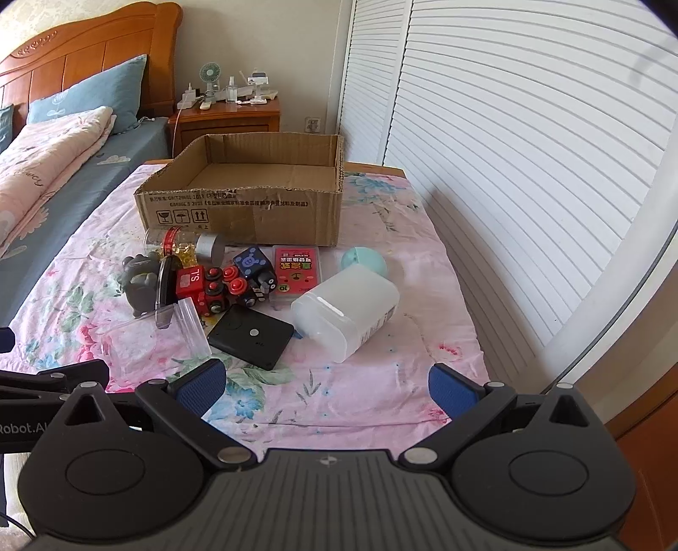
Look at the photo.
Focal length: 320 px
How far should the jaws open to grab the frosted white container at pixel (342, 310)? Round it.
About 9 cm, judging by the image.

Can you tell me whether the wooden nightstand or the cardboard box is closer to the camera?
The cardboard box is the nearer one.

Give me the range from the camera to the frosted white container at pixel (342, 310). Round it.
Close to 26 cm.

